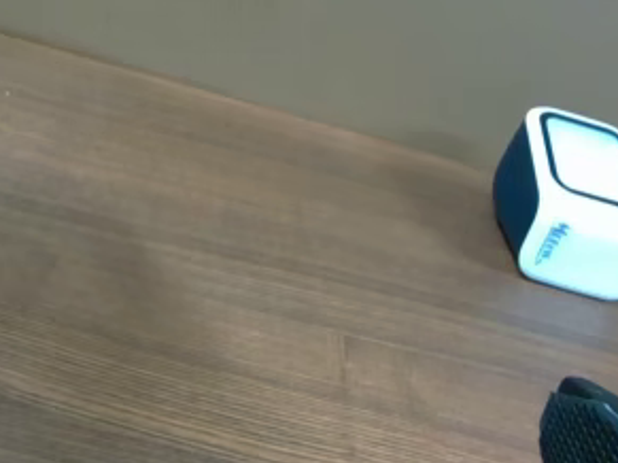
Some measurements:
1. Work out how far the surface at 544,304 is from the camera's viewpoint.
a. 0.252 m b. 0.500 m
b
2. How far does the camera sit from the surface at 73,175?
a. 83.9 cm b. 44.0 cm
b
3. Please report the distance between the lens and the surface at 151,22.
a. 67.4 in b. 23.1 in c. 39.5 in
b
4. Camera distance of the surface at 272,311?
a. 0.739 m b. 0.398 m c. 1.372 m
b
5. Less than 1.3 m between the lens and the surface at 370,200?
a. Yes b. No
a
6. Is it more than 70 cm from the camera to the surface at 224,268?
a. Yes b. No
b
